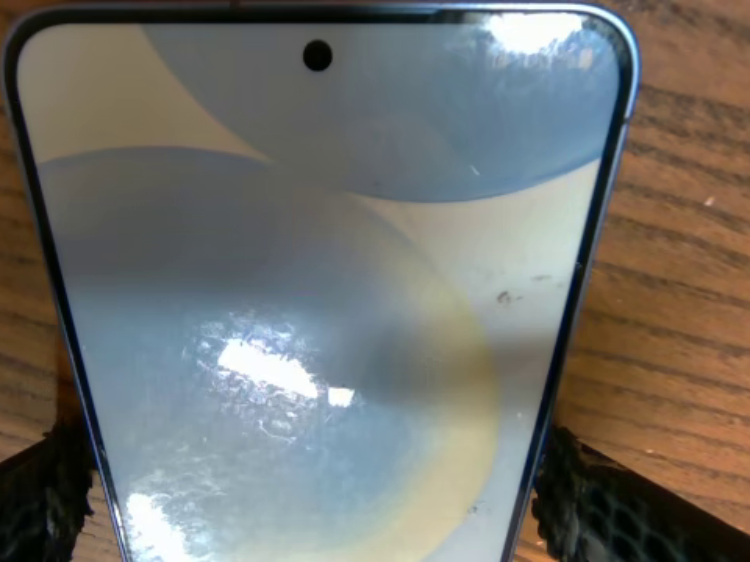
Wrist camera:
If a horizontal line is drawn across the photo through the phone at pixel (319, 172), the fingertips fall below it.
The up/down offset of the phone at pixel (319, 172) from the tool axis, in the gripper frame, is 6 centimetres up.
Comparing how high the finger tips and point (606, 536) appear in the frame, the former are higher.
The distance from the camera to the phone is 7 centimetres.
